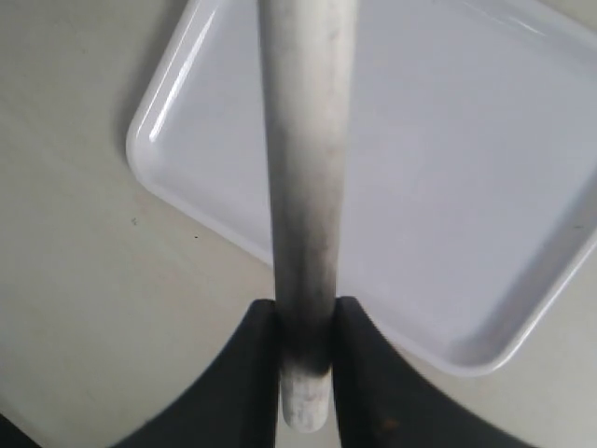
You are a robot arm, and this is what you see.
Question: Estimate how far the spot at (342, 399) lies from the spot at (187, 82) in the physical scene.
Answer: Around 22.8 cm.

Question: Measure how far the spot at (290, 289) and the spot at (534, 49) are from each other.
Answer: Around 21.6 cm.

Question: What distance separates the spot at (187, 82) from the camera?
Answer: Around 27.9 cm.

Question: Tell me the distance between the camera and the spot at (275, 331).
Answer: Around 10.2 cm.

Question: Work out how far the spot at (342, 399) is from the camera's viewpoint.
Answer: Around 9.8 cm.

